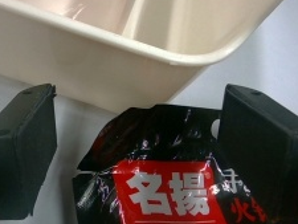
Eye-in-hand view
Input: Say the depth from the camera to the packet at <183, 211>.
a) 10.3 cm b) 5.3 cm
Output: a
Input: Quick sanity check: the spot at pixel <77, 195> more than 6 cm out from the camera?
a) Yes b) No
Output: a
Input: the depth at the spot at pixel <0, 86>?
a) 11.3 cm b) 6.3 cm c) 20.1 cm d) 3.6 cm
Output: a
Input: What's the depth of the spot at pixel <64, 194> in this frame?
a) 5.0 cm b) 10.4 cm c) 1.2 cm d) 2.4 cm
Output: b
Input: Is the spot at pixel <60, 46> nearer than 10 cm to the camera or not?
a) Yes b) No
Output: a
